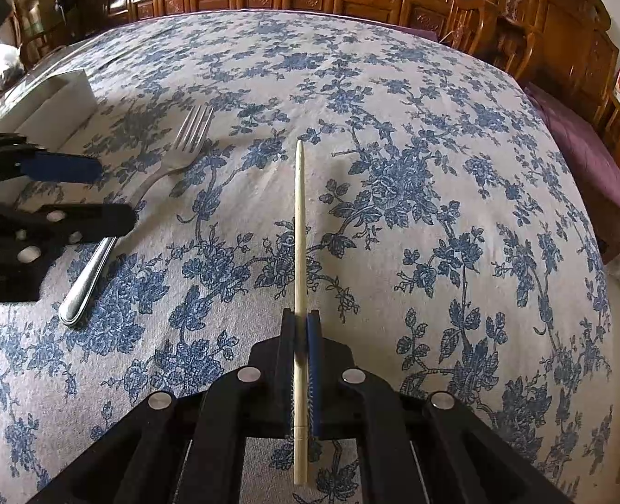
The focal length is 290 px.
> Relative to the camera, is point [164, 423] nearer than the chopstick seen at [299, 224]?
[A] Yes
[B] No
[A] Yes
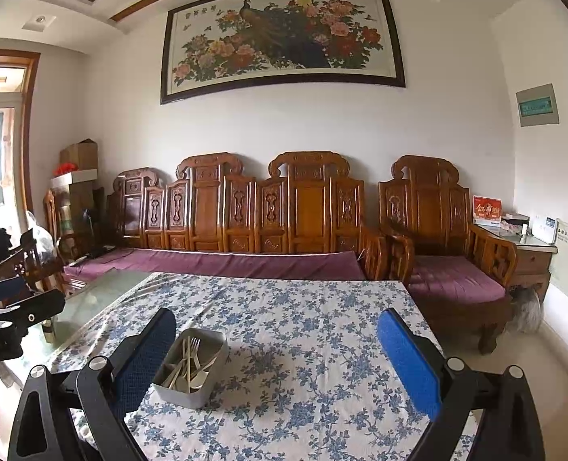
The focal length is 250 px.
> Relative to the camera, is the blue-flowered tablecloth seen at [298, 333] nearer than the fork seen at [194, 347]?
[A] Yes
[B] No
[B] No
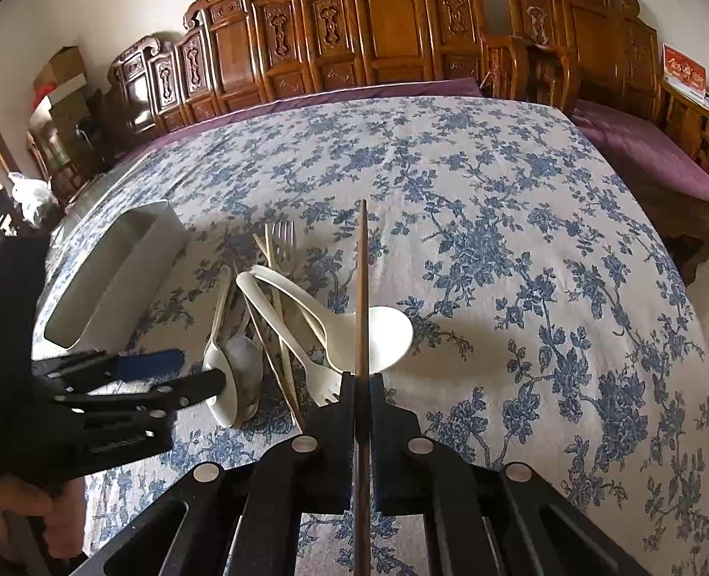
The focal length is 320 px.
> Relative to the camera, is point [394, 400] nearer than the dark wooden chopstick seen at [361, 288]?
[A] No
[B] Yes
[A] No
